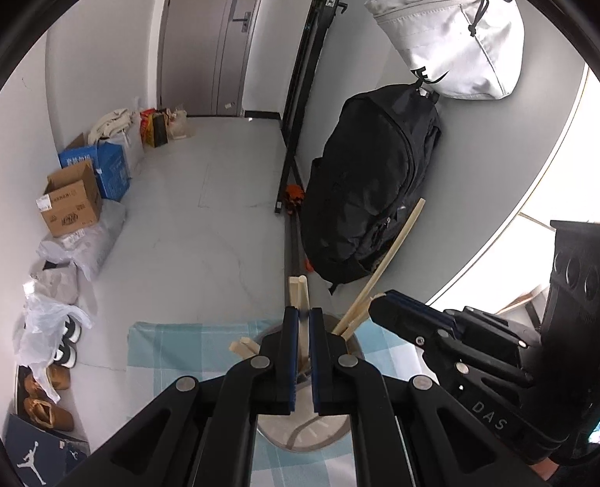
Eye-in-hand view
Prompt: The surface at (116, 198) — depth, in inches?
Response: 37.0

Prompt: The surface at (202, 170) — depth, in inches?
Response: 51.4

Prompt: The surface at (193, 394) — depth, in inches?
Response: 2.3

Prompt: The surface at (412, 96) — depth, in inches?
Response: 13.6

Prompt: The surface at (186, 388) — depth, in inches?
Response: 2.3

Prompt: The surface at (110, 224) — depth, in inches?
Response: 30.8

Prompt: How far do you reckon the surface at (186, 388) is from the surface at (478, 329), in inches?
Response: 6.2

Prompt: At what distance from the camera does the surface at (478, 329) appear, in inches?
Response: 4.4

